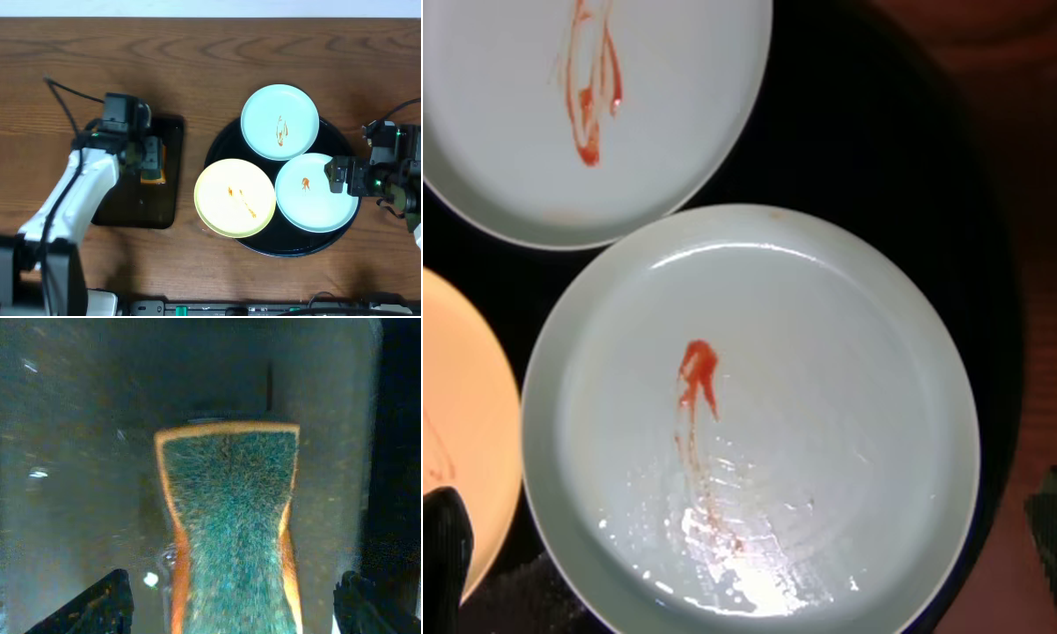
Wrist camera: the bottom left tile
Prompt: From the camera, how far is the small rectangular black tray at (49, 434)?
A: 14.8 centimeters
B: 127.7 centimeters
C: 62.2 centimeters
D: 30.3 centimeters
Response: A

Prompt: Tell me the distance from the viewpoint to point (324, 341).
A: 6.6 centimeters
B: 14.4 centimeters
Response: B

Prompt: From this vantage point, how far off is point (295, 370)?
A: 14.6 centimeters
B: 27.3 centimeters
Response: A

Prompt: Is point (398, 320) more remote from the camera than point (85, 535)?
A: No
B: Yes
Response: A

